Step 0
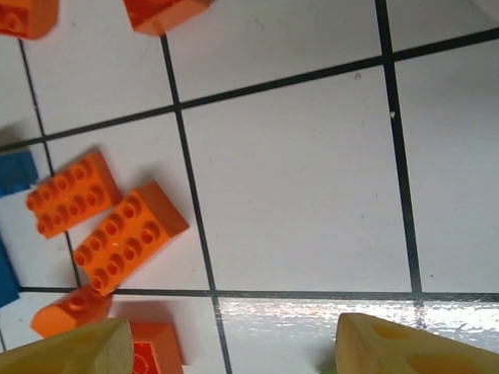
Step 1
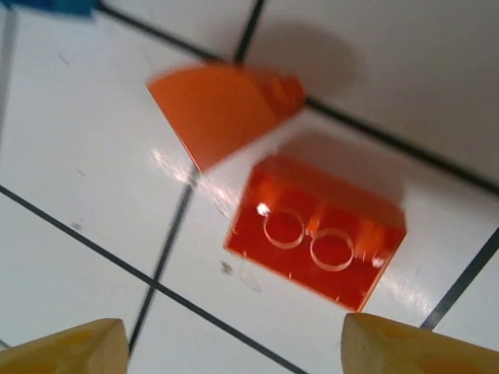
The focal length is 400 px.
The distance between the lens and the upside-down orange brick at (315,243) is 12 centimeters.
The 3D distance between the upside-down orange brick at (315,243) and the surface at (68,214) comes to 12 centimeters.
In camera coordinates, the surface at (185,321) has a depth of 18 centimeters.
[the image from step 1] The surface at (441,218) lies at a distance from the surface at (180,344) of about 12 centimeters.
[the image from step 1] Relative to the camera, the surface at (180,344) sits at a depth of 18 centimeters.
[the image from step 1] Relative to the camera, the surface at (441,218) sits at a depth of 13 centimeters.
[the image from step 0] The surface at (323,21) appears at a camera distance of 17 centimeters.
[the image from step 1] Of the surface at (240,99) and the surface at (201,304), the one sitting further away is the surface at (201,304).
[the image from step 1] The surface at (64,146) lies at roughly 17 centimeters from the camera.
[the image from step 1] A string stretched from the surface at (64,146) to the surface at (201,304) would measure 9 centimeters.
